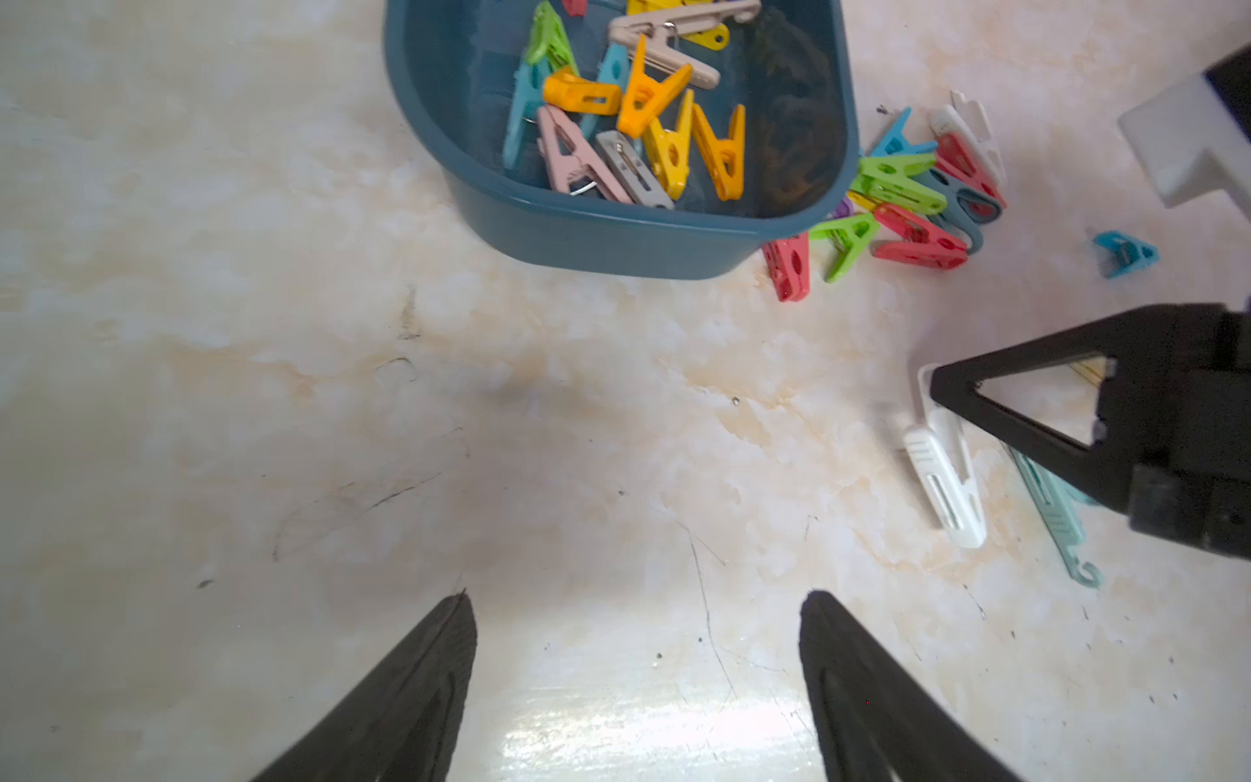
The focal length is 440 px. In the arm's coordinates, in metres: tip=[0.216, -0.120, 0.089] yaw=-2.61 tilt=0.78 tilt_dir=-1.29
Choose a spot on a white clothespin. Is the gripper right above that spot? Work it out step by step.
White clothespin: at (943, 487)
Going straight down, the gripper lands at: (579, 577)
Error right in the picture ≈ 0.168 m
Error up in the picture ≈ 0.032 m
Picture right, in the arm's axes = (cos(yaw), sin(yaw)) = (cos(-2.61), sin(-2.61)) = (-0.862, -0.507)
Picture up, in the arm's axes = (-sin(yaw), cos(yaw)) = (0.507, -0.862)
Move = error right × picture right + error up × picture up = 0.168 × (-0.862, -0.507) + 0.032 × (0.507, -0.862) = (-0.129, -0.113) m
New position = tip + move = (0.216, -0.120) + (-0.129, -0.113) = (0.087, -0.233) m
Length of the move = √((-0.129)² + (-0.113)²) = 0.171 m
Lined up (within 0.02 m)? 0.171 ≥ 0.02, so no
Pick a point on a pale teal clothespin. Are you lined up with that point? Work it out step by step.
Pale teal clothespin: at (1056, 521)
Going straight down, the gripper lands at: (579, 577)
Error right in the picture ≈ 0.246 m
Error up in the picture ≈ 0.018 m
Picture right, in the arm's axes = (cos(yaw), sin(yaw)) = (cos(-2.61), sin(-2.61)) = (-0.862, -0.507)
Picture up, in the arm's axes = (-sin(yaw), cos(yaw)) = (0.507, -0.862)
Move = error right × picture right + error up × picture up = 0.246 × (-0.862, -0.507) + 0.018 × (0.507, -0.862) = (-0.203, -0.140) m
New position = tip + move = (0.216, -0.120) + (-0.203, -0.140) = (0.013, -0.260) m
Length of the move = √((-0.203)² + (-0.140)²) = 0.247 m
Lined up (within 0.02 m)? 0.247 ≥ 0.02, so no
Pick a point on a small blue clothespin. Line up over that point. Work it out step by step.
Small blue clothespin: at (1124, 253)
Going straight down, the gripper lands at: (579, 577)
Error right in the picture ≈ 0.359 m
Error up in the picture ≈ 0.176 m
Picture right, in the arm's axes = (cos(yaw), sin(yaw)) = (cos(-2.61), sin(-2.61)) = (-0.862, -0.507)
Picture up, in the arm's axes = (-sin(yaw), cos(yaw)) = (0.507, -0.862)
Move = error right × picture right + error up × picture up = 0.359 × (-0.862, -0.507) + 0.176 × (0.507, -0.862) = (-0.220, -0.334) m
New position = tip + move = (0.216, -0.120) + (-0.220, -0.334) = (-0.004, -0.454) m
Length of the move = √((-0.220)² + (-0.334)²) = 0.400 m
Lined up to begin with (within 0.02 m)? 0.400 ≥ 0.02, so no
